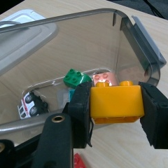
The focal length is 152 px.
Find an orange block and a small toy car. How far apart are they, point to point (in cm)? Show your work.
Orange block: pixel (117, 101), depth ≈ 9.3 cm
Small toy car: pixel (31, 103), depth ≈ 24.8 cm
Gap across the image ≈ 12.6 cm
Depth gap = 24.8 - 9.3 = 15.5 cm
Distance = √(gap across the image² + depth gap²) = √(12.6² + 15.5²) = 20.0 cm
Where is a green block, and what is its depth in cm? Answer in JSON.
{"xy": [74, 77], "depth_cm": 30.1}
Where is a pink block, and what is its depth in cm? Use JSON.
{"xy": [104, 77], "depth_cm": 29.6}
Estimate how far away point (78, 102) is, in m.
0.076
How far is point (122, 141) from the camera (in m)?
0.254
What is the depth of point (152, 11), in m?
1.531
